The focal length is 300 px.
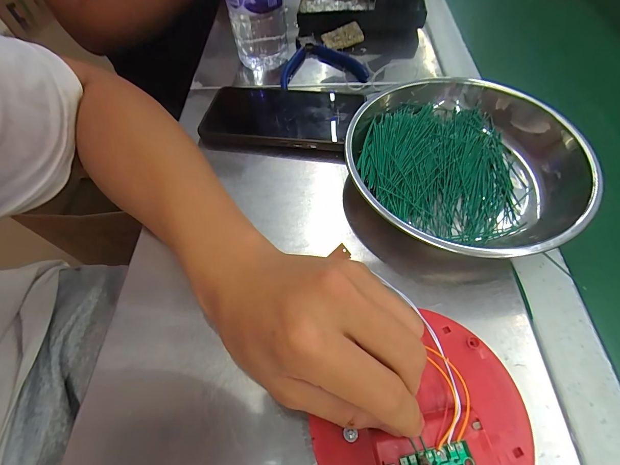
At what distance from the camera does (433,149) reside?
270 mm

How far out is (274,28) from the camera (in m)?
0.352

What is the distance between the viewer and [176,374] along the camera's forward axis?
1.248 ft

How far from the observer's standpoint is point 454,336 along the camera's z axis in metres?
0.197

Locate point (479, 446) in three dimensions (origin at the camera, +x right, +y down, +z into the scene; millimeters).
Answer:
(86, 109, 153)

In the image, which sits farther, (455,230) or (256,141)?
(256,141)

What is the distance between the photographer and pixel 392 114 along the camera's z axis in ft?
0.940

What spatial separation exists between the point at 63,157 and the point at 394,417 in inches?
11.69

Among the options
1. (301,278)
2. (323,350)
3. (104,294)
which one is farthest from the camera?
(104,294)

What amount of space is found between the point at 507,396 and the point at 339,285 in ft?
0.435

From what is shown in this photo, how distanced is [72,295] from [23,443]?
14.9 centimetres

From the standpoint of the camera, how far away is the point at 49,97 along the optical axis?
226 millimetres

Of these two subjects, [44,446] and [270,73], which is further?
[270,73]

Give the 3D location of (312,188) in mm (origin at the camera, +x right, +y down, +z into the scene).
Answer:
(2, -40, 272)

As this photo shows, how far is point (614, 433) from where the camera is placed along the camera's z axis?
172 millimetres

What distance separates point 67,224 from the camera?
85.5cm

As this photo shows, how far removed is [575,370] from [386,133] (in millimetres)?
220

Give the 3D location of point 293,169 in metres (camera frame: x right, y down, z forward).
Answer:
(-0.016, -0.060, 0.290)

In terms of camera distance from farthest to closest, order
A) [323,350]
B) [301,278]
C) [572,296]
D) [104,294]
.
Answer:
[104,294]
[572,296]
[301,278]
[323,350]

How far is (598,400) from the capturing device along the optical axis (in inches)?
7.11

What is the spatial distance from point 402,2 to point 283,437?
1.900 feet

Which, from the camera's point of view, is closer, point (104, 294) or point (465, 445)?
point (465, 445)

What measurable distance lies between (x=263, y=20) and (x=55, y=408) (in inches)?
17.71
